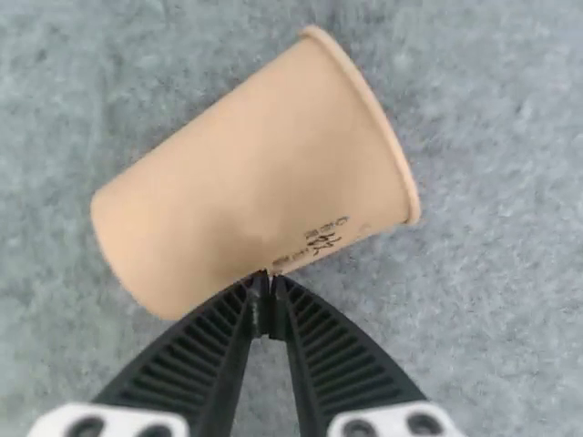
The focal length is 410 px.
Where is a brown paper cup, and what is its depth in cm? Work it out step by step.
Location: (290, 170)
Edge pixels: (119, 275), (382, 111)
Span in pixels = √((382 - 119)² + (275 - 111)²) = 310 px
Actual span ≈ 9.7 cm
Depth = focal length × actual span / span in pixels = 410 × 9.7 / 310 = 12.8 cm
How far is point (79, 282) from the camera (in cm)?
16.8
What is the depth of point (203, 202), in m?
0.129
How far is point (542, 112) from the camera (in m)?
0.182
